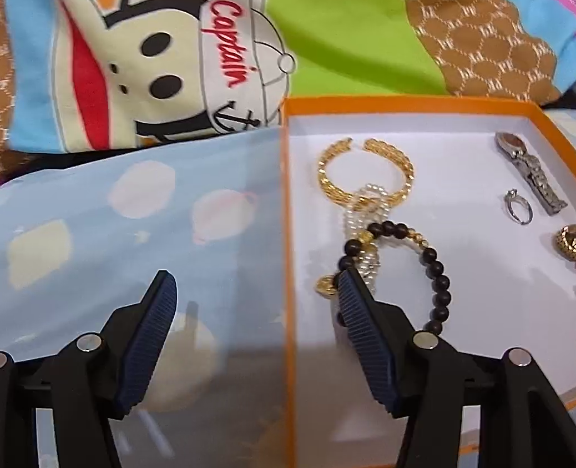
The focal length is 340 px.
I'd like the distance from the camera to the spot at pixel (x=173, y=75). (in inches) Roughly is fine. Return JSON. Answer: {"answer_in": 9}
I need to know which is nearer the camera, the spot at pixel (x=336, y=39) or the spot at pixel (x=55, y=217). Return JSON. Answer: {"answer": "spot at pixel (x=55, y=217)"}
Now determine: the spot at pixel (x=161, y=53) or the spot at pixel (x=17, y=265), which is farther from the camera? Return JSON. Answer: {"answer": "spot at pixel (x=161, y=53)"}
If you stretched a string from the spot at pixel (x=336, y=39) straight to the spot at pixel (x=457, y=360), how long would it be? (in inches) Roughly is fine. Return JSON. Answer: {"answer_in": 10}
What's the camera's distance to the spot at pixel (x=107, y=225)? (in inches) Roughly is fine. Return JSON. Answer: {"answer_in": 7}
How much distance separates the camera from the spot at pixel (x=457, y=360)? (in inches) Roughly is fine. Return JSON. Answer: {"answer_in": 3}
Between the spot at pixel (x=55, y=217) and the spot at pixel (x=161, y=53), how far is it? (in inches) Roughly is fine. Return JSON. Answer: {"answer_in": 6}
